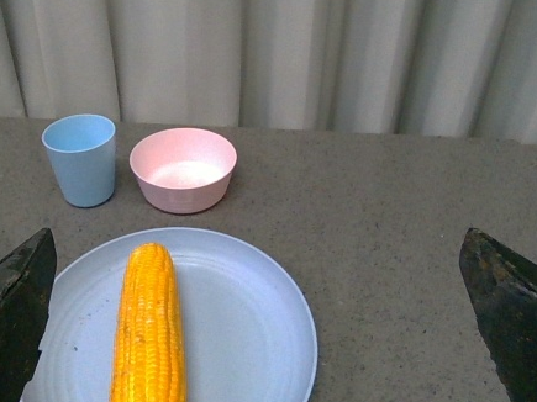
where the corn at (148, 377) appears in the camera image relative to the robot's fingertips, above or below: below
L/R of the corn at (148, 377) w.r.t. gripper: left
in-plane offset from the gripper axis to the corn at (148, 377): left by 5 centimetres, then down by 23 centimetres
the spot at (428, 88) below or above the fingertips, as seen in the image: above
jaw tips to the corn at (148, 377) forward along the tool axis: 12 centimetres
